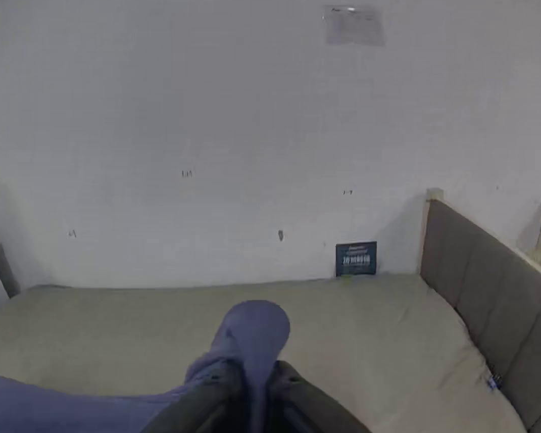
What's the depth of point column 298, row 430 in this frame? [mm] Digits only.
63
which is nearer, point column 14, row 277 or point column 86, row 378
point column 86, row 378
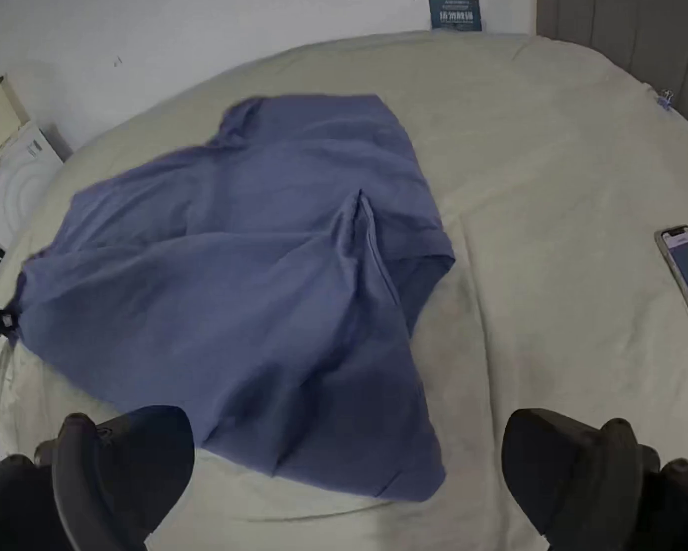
What's the depth of point column 206, row 290 in this frame? [mm] Digits only.
198
which is nearer, point column 238, row 242 or point column 442, row 321
point column 442, row 321
